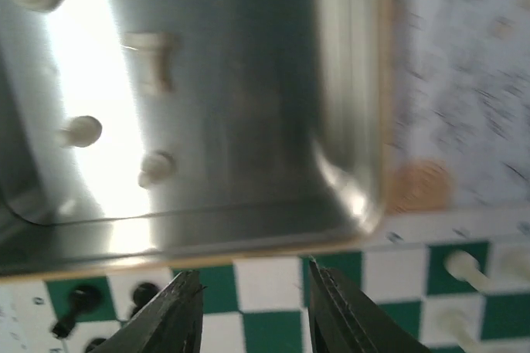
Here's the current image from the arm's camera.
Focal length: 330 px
The white pawn at pixel column 462, row 264: left or right of the hand? Right.
fingertips to the white pawn at pixel column 462, row 264, forward component along the gripper's axis only? A rough figure will do. 8 cm.
How far forward is the small pawn at pixel column 519, row 267, measured from the fingertips along where the gripper points? A rough figure will do. 8 cm.
Which way should I jog the tool to line it up with the small pawn at pixel column 519, row 267, left or right? Right.
